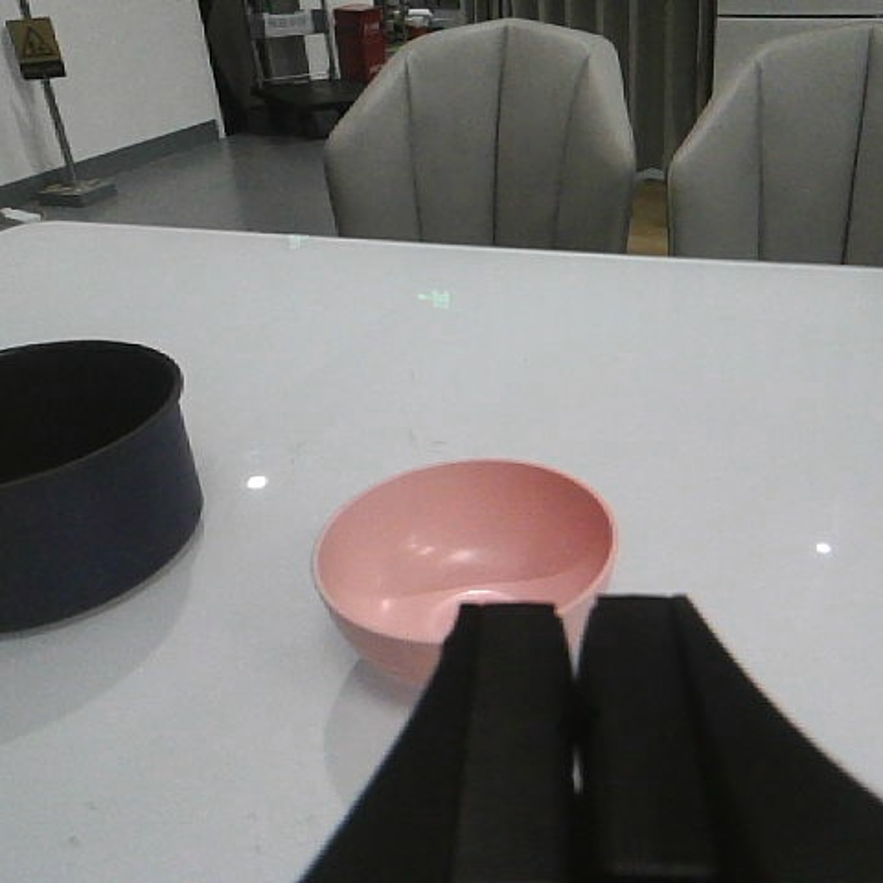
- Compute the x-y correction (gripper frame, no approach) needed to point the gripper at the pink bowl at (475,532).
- In the gripper's frame, pointing the fingers straight at the pink bowl at (475,532) calls for a shift of 0.04 metres to the left and 0.14 metres down.
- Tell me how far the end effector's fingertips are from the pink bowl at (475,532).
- The pink bowl at (475,532) lies roughly 0.35 metres from the fingertips.
